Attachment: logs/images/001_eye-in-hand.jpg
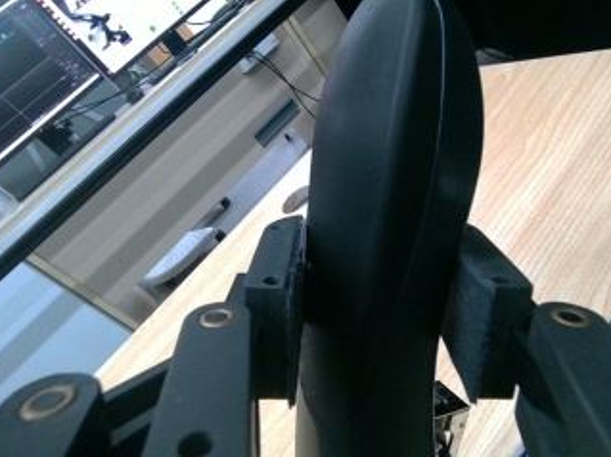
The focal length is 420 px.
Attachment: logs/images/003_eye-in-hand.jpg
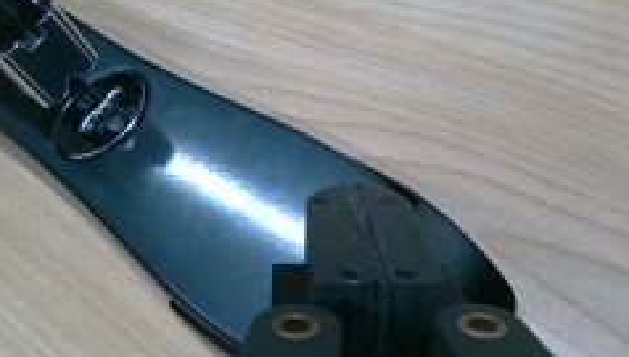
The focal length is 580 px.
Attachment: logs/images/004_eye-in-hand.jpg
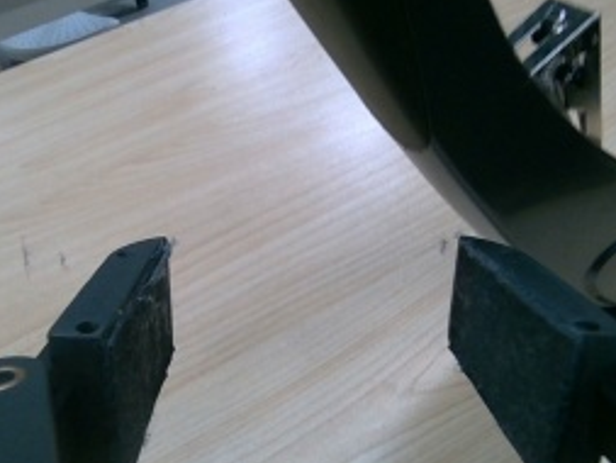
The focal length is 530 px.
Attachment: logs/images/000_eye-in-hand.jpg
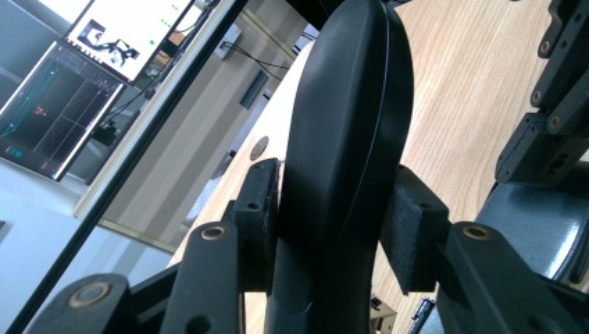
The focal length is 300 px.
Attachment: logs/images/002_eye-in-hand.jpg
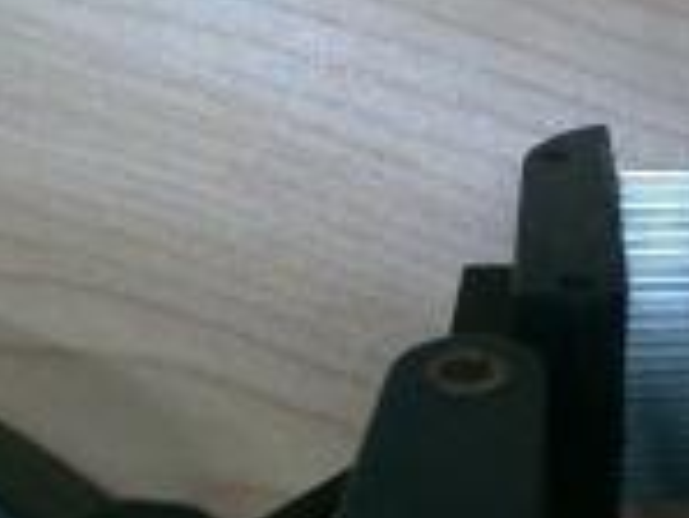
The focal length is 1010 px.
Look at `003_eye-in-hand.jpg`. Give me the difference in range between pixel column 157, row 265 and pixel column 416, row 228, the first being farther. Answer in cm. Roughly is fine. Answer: 4
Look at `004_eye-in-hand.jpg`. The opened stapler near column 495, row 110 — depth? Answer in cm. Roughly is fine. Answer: 11
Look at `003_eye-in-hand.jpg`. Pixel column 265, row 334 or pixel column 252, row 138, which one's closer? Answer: pixel column 265, row 334
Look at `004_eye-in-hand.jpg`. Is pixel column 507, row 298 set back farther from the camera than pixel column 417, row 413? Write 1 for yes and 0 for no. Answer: 0
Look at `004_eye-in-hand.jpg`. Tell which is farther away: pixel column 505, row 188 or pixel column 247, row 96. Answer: pixel column 247, row 96
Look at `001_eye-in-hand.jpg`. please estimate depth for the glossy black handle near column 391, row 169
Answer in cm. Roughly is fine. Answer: 7
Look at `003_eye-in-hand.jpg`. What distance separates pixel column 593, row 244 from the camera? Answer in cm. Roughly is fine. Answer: 12
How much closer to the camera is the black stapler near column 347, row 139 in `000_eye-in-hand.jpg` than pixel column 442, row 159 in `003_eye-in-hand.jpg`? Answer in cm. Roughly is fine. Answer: 6
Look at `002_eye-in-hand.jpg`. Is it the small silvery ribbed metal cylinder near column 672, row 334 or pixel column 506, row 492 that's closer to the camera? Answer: pixel column 506, row 492
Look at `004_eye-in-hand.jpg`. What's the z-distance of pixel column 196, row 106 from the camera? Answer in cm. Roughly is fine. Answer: 40
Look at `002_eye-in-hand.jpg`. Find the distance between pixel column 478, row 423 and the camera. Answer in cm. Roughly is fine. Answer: 7
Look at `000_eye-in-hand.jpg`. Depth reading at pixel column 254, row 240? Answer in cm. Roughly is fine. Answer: 8
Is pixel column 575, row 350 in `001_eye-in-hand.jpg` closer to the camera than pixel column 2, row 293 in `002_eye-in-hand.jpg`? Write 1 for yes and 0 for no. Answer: 1
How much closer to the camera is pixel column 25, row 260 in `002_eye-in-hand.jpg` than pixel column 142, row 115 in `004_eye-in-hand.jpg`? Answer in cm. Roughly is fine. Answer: 26
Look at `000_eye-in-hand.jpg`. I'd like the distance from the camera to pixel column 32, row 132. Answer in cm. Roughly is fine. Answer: 145
